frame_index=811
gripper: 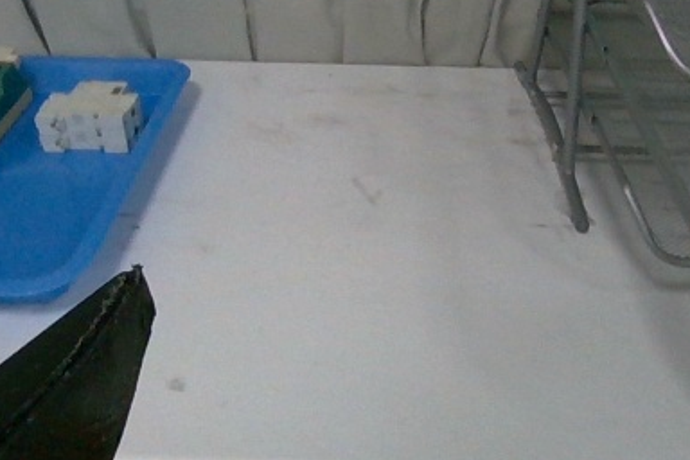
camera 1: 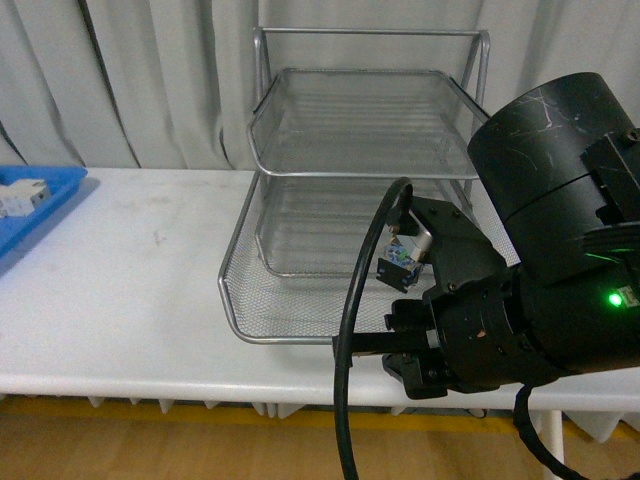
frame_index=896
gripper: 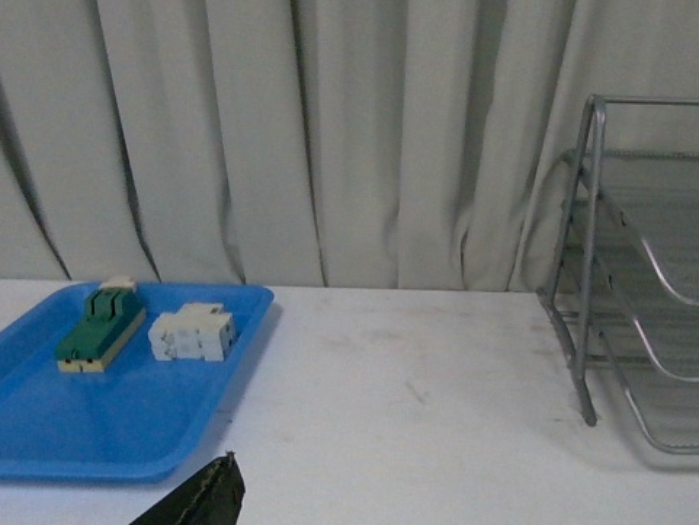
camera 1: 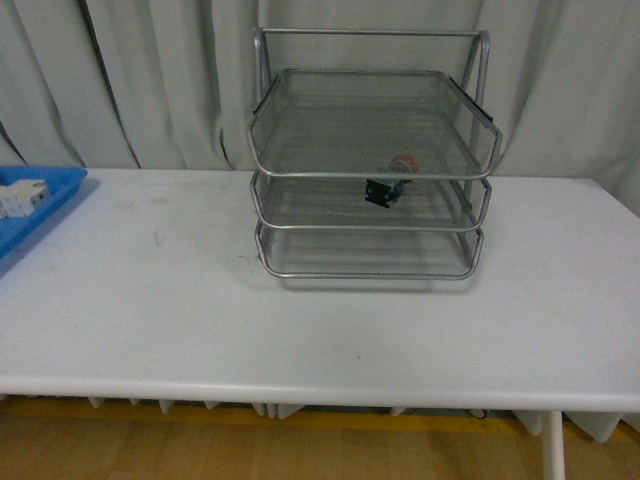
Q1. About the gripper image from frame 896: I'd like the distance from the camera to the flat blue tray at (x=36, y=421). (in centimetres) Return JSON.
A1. {"value_cm": 53.4}

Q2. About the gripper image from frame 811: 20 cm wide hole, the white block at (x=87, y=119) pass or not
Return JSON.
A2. {"value": true}

